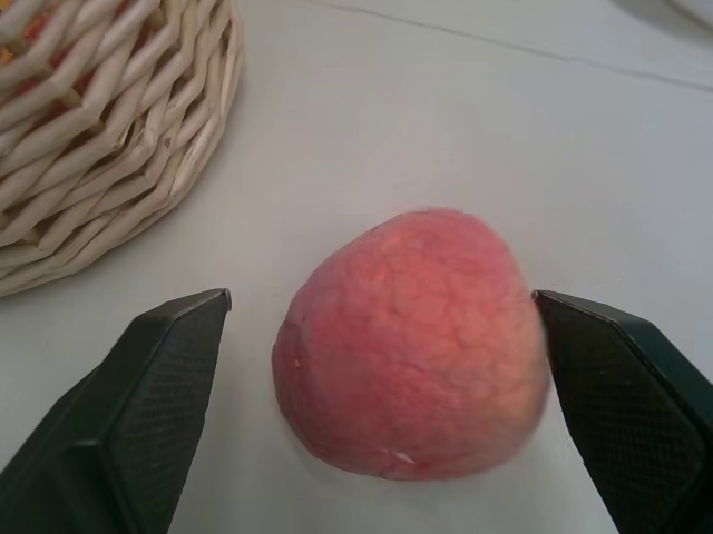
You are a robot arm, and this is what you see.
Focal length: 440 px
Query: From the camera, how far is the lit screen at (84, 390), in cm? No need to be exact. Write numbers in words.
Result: not in this picture
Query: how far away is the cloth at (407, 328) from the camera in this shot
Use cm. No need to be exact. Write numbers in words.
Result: not in frame
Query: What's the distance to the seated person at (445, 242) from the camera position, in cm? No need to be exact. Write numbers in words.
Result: not in frame
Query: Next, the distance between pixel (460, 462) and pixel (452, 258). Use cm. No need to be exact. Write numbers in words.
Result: four centimetres
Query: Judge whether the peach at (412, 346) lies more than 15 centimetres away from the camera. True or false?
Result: false
